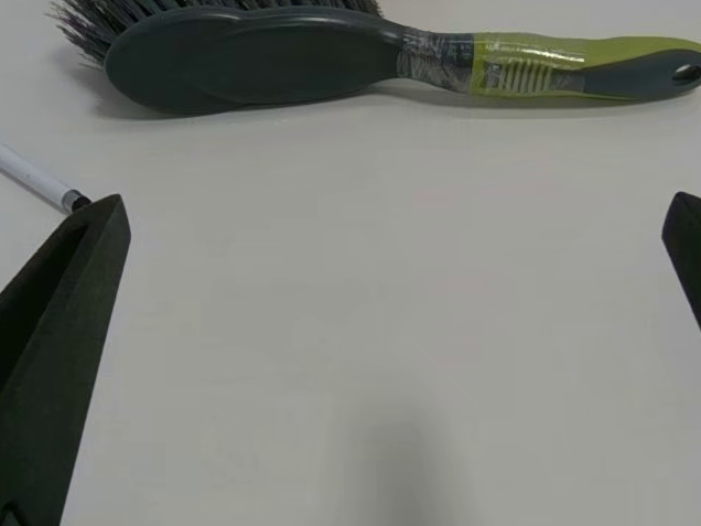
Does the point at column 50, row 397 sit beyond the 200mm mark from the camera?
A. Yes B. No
B
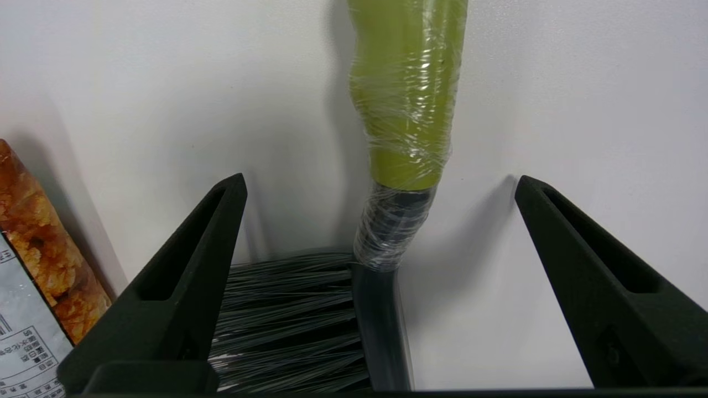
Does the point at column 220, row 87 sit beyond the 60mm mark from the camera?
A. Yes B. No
A
